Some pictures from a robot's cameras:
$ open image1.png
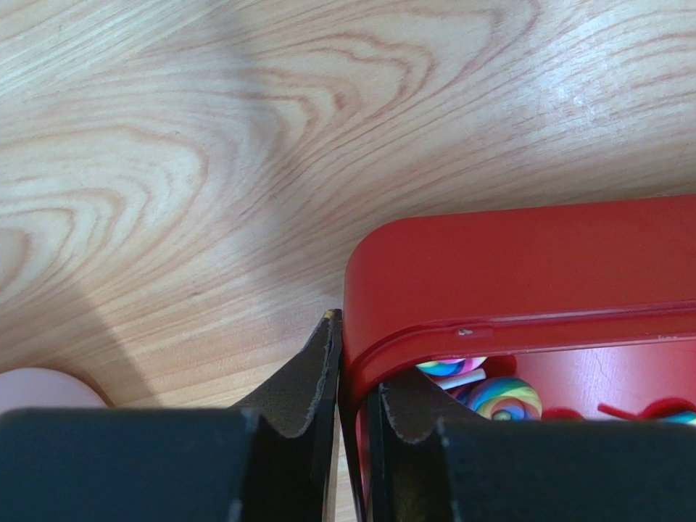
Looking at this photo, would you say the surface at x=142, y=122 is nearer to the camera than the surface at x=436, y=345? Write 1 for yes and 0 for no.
0

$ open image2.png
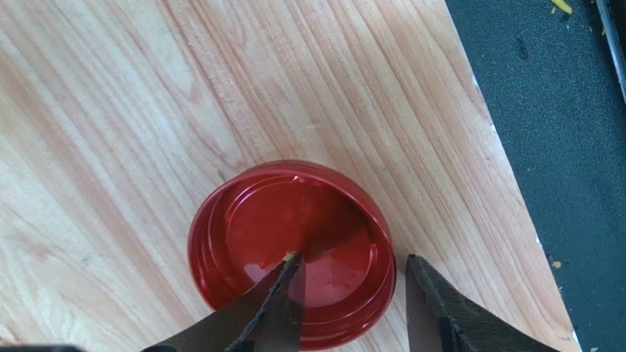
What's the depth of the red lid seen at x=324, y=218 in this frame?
The depth at the red lid seen at x=324, y=218 is 5.7 inches.

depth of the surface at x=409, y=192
In camera coordinates, the surface at x=409, y=192 has a depth of 5.5 inches.

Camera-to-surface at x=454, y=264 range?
The distance between the lens and the surface at x=454, y=264 is 5.7 inches.

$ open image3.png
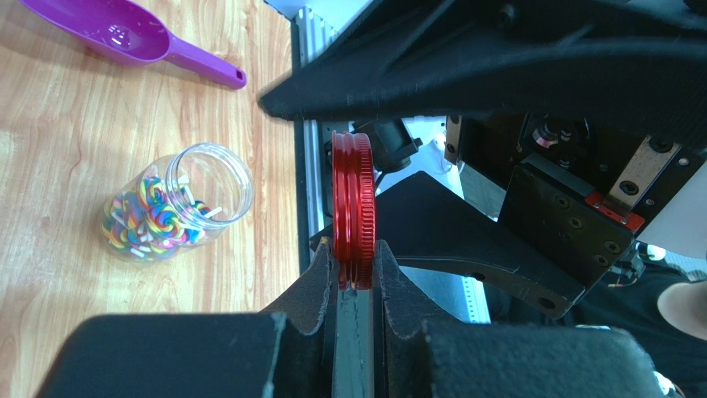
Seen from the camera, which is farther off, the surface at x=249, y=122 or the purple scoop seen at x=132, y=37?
Out of the surface at x=249, y=122 and the purple scoop seen at x=132, y=37, the one further from the camera is the surface at x=249, y=122.

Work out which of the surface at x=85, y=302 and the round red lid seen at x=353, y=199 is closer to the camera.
Of the surface at x=85, y=302 and the round red lid seen at x=353, y=199, the shallower in depth is the round red lid seen at x=353, y=199.

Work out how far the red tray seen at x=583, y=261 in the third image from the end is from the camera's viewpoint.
The red tray seen at x=583, y=261 in the third image from the end has a depth from the camera of 4.3 inches.

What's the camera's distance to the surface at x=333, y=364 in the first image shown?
Measured from the camera, the surface at x=333, y=364 in the first image shown is 3.9 inches away.

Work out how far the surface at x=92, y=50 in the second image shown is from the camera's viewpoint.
The distance between the camera and the surface at x=92, y=50 in the second image shown comes out to 5.6 inches.

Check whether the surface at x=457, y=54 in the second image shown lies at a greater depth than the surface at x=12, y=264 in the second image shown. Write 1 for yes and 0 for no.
0

